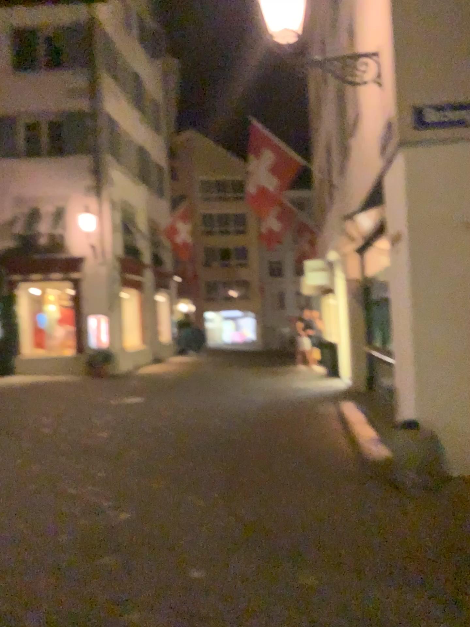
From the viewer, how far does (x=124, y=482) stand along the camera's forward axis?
15.7 ft

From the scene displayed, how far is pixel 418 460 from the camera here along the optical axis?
4.55 m

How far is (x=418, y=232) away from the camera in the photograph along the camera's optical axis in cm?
484

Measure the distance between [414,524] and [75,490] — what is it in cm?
279

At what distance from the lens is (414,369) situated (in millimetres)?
4781

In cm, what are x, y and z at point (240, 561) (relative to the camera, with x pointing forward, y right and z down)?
(327, 4, 157)

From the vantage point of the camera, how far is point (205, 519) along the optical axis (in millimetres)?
3918

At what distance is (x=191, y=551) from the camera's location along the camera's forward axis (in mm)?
3424

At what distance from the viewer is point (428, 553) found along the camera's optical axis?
330cm

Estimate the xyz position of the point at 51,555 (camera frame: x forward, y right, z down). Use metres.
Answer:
(3.41, -1.17, 1.60)

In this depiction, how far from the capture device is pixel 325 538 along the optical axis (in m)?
3.53

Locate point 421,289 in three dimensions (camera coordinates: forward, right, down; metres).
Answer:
(4.75, 1.68, -0.16)

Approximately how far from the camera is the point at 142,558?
334 cm

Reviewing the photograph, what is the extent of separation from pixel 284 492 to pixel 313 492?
24cm
